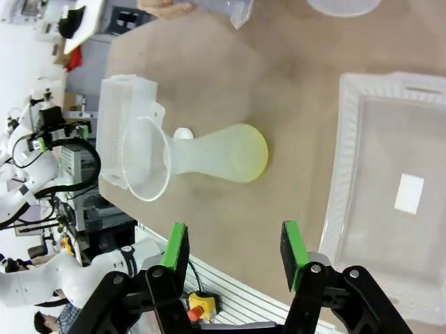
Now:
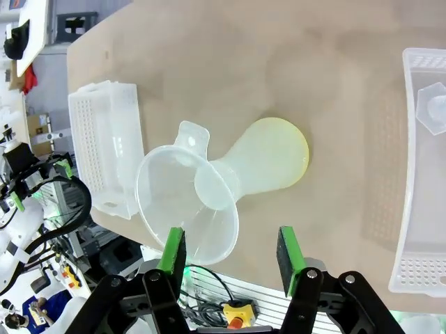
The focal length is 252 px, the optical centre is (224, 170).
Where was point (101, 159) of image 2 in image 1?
[118, 139]
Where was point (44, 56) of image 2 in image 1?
[93, 41]
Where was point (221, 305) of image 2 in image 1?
[190, 293]
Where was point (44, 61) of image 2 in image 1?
[92, 46]
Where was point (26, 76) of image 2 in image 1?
[73, 55]
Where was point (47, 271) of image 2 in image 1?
[47, 241]
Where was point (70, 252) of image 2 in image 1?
[73, 224]
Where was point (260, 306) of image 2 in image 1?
[224, 303]
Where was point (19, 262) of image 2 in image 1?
[26, 203]
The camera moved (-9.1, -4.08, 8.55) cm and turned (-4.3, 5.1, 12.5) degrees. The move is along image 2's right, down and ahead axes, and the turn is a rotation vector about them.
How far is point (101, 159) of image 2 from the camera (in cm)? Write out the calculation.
Match in image 1: (118, 139)
Lens distortion: too large to triangulate
Depth ≈ 62.2 cm
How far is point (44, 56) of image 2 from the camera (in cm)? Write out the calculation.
Match in image 1: (93, 41)
Lens distortion: too large to triangulate
Depth ≈ 267.9 cm
